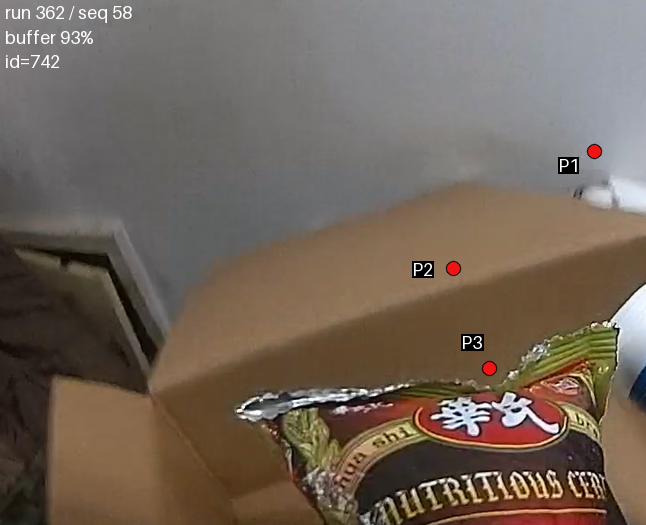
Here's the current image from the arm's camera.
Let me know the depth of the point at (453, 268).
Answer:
Looks like 8.3 inches.
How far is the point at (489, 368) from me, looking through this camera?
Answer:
9.1 inches or so.
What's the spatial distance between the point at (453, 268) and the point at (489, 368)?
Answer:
Roughly 2.1 inches in a straight line.
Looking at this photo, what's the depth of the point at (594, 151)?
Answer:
Close to 14.8 inches.
